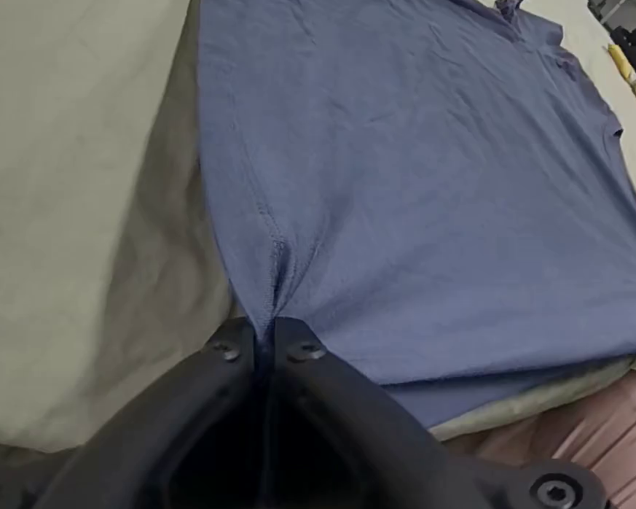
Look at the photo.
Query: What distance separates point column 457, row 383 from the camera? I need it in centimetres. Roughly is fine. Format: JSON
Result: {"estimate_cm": 19}
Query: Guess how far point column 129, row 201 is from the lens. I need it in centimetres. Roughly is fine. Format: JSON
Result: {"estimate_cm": 20}
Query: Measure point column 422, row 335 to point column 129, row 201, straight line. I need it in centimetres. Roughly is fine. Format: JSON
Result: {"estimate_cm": 16}
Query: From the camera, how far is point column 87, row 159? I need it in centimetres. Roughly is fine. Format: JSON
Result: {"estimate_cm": 19}
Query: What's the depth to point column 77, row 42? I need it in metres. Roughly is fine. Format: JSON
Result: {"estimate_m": 0.21}
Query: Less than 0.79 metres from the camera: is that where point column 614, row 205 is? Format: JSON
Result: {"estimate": true}
